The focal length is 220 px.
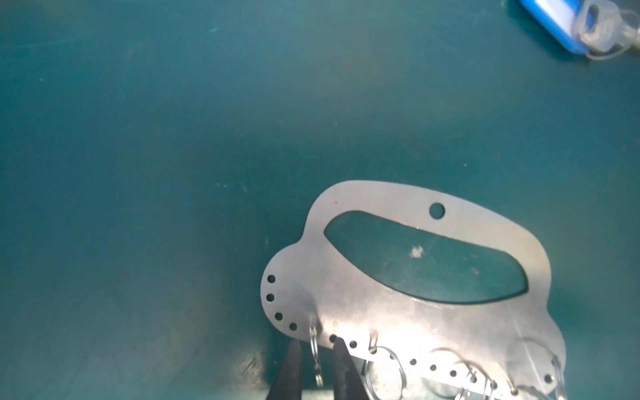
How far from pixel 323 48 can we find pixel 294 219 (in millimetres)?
84

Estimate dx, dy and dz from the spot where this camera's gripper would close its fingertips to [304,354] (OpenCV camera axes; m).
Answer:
(-0.004, 0.010, 0.016)

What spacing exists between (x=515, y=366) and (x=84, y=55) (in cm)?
26.1

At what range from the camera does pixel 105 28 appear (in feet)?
0.378

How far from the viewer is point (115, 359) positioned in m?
0.110

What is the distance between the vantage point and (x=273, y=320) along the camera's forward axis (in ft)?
0.361

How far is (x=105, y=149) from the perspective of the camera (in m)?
0.113

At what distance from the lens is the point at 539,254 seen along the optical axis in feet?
0.366

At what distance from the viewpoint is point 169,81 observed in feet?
0.375

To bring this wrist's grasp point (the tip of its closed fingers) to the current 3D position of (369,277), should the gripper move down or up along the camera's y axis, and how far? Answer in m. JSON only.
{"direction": "up", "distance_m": 0.025}

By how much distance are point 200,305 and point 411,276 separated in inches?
4.14

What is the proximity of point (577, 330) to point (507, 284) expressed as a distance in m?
0.040

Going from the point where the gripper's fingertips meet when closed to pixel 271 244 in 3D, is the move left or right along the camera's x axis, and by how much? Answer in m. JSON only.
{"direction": "left", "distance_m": 0.021}

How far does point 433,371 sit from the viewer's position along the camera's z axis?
0.110 m

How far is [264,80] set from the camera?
11.4 cm

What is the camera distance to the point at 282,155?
4.45 inches

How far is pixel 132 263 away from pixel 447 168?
164mm

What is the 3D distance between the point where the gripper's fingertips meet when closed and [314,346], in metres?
0.017

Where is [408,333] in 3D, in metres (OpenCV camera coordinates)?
(0.046, 0.052, 0.110)

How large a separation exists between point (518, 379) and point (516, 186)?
3.51 inches

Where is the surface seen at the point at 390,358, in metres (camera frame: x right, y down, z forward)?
(0.037, 0.063, 0.110)

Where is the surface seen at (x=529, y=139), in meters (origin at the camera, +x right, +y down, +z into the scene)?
(0.109, -0.039, 0.114)
